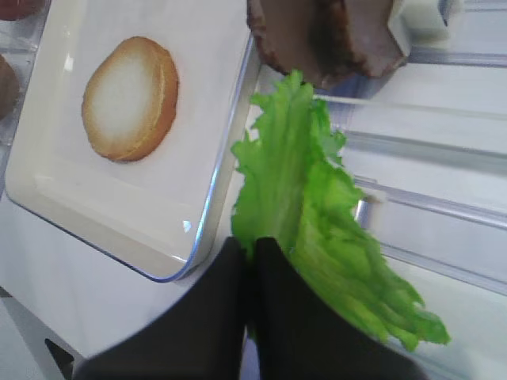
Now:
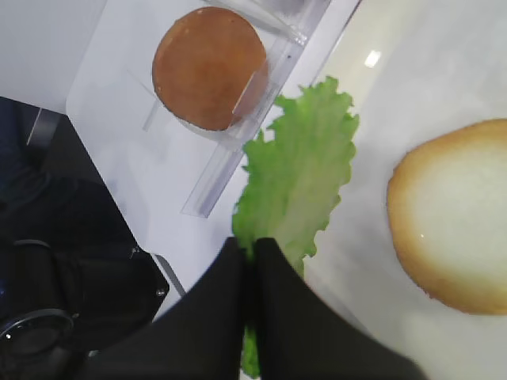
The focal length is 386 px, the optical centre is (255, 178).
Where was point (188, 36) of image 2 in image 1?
out of view
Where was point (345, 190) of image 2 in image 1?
[73, 132]
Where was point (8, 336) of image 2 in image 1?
out of view
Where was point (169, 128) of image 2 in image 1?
out of view
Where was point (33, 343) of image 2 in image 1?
out of view
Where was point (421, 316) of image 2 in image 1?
[121, 183]
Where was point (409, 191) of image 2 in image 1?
[91, 105]
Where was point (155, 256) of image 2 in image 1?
out of view
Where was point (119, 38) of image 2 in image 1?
out of view
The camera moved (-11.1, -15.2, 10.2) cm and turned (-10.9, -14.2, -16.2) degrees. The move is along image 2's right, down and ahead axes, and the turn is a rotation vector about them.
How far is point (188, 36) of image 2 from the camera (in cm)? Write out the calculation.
Same point in image 1: out of view, so can't triangulate
Depth ~ 28.5 cm
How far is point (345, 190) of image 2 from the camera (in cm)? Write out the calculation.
Same point in image 1: (73, 132)
Lens distortion: small
With the camera's turn undone = (73, 132) rotated by (10.9, 14.2, 16.2) degrees = (202, 27)
Parallax in y = 27 - 190 = -163 px
Pixels from centre = 27 - 178 = -151 px
Depth = (focal length * move down - pixels from centre * move ahead) / parallax = (386 * (-15.2) - (-151) * 10.2) / (-163) = (-5867.2 - (-1540.2)) / (-163) = -4327 / (-163) = 26.5 cm
